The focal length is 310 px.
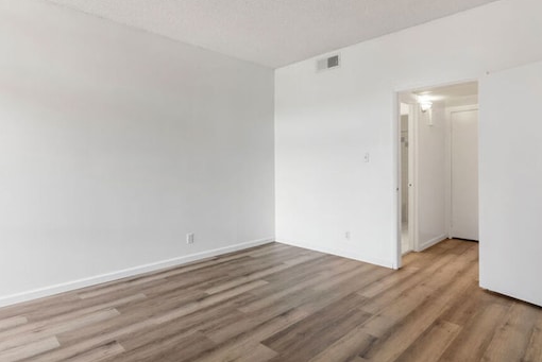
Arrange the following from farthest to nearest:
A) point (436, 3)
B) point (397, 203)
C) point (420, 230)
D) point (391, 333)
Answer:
point (420, 230)
point (397, 203)
point (436, 3)
point (391, 333)

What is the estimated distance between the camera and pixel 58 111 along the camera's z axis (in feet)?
9.94

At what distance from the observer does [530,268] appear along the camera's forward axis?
3.01 meters

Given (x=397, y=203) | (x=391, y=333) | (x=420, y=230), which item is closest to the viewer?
(x=391, y=333)

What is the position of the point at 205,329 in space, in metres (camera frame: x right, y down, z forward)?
(-0.53, 1.18, 2.49)

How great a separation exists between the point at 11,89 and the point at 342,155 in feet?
12.6

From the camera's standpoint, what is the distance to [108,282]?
3.40 meters

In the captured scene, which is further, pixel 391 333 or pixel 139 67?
pixel 139 67

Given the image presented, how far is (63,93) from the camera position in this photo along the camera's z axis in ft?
10.0

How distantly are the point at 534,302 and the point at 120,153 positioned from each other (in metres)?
4.38

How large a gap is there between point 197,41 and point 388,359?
396 centimetres

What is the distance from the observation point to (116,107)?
342 cm

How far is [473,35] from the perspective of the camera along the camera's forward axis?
3.28 metres

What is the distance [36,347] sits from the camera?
2204mm

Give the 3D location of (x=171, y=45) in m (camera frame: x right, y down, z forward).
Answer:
(-1.29, -1.76, 3.86)

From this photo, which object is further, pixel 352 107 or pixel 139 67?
pixel 352 107

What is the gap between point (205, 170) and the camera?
14.1ft

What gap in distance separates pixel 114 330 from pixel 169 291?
793 millimetres

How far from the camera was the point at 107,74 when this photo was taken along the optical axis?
3.34m

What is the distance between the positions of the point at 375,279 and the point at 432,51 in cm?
266

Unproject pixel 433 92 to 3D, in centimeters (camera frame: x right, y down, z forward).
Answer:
(240, -132, 470)

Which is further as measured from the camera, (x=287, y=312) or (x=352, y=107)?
(x=352, y=107)

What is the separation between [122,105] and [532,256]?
4.41m
